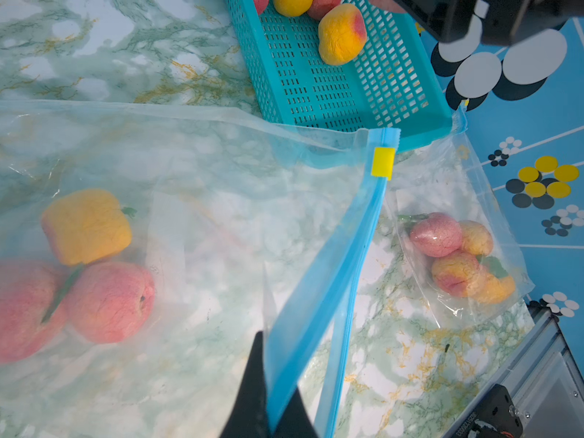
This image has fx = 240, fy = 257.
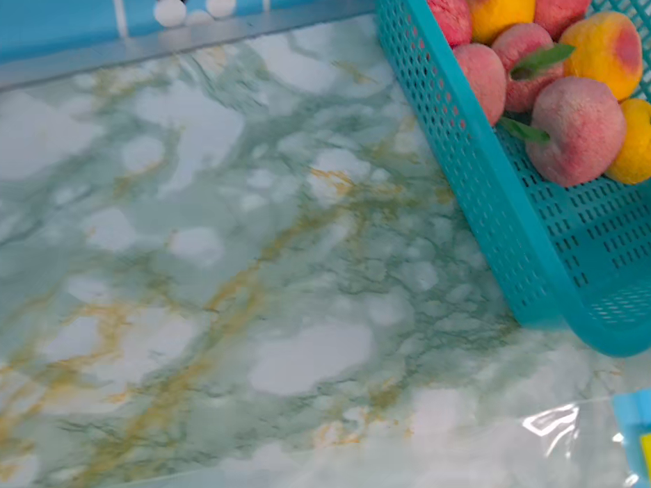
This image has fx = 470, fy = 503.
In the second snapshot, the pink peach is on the right.
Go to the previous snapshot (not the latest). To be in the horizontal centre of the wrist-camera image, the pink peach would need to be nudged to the right.
